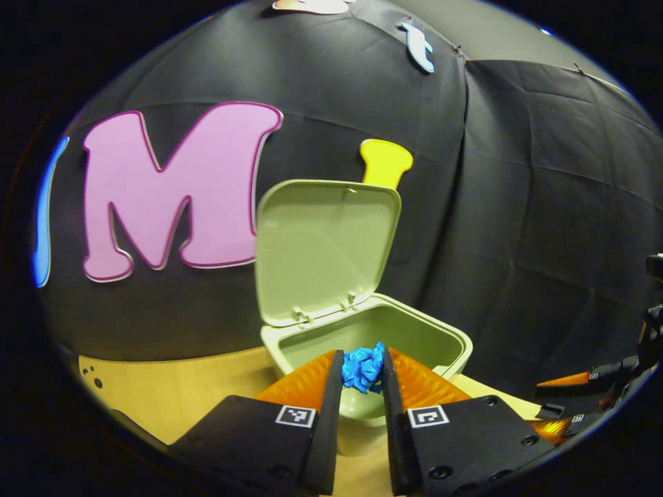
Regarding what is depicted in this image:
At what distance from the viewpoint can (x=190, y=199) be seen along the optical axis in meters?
0.285

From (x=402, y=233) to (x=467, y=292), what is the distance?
1.197 ft

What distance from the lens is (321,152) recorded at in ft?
1.165

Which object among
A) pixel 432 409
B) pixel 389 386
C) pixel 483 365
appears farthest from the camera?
pixel 483 365

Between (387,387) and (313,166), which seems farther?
(313,166)

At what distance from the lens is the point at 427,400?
0.066 meters

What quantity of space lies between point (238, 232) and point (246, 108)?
0.767 feet

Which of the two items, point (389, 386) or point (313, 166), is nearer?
point (389, 386)

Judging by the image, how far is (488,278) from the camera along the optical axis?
0.588 m

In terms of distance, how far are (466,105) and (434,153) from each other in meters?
0.373

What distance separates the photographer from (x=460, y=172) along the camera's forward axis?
2.087ft

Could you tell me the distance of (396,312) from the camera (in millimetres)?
295

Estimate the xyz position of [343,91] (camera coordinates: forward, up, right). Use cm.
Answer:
(31.2, 33.0, 0.9)

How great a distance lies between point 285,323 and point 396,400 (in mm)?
195

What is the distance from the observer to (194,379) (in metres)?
0.366

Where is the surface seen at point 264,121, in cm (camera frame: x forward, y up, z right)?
(28.7, 22.6, -11.3)

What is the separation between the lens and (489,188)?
558 millimetres
